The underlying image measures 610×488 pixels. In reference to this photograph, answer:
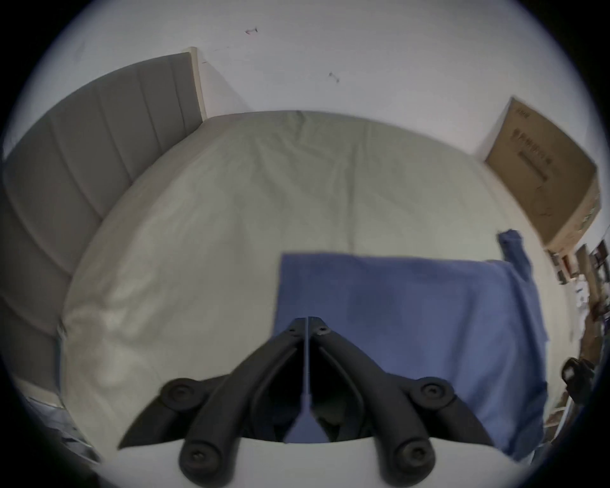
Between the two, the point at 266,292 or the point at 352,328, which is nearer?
the point at 352,328

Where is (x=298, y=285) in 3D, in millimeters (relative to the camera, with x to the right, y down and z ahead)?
(-7, 42, 186)

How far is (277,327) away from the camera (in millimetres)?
161

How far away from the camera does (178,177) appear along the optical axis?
1.028 ft

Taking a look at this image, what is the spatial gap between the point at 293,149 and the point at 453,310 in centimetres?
41.9

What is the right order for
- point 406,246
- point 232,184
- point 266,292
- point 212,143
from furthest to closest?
point 212,143 → point 232,184 → point 406,246 → point 266,292

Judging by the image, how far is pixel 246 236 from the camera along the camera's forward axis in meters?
0.224

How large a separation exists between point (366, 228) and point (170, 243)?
28.0cm

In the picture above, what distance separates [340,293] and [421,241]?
15.4cm

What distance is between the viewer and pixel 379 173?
33.0 centimetres

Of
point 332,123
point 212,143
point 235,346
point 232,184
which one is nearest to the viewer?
point 235,346

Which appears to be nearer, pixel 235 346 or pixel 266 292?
pixel 235 346

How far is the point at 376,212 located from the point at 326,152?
0.668ft

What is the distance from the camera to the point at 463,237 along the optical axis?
0.241m

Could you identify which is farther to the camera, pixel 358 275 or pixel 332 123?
pixel 332 123

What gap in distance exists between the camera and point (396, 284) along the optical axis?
189 mm

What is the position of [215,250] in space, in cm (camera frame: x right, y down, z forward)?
(-11.3, 0.7, 21.1)

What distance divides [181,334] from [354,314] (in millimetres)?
184

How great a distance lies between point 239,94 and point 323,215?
28.80 inches

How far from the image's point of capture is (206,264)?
0.199 meters

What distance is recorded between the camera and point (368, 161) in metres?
0.356

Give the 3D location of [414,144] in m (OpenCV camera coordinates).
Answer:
(0.369, -0.341, 0.480)

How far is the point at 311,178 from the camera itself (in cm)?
30.3
